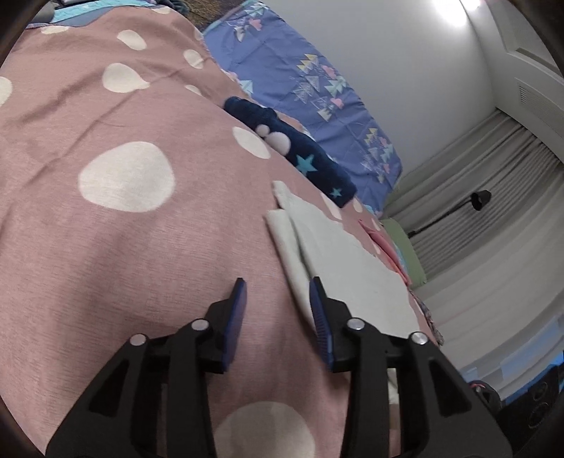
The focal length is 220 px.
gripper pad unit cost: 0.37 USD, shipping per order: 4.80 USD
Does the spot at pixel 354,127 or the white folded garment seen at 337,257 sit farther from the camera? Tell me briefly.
The spot at pixel 354,127 is further away.

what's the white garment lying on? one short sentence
It is lying on the pink bedspread.

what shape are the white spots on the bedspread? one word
Round

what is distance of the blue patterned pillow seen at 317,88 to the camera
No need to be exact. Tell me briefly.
Depth: 0.91 m.

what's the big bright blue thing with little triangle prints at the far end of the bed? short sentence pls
It looks like a pillow.

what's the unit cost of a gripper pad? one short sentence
A gripper pad costs 0.37 USD.

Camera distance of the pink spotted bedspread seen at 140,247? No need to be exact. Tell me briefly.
Maybe 0.09 m.

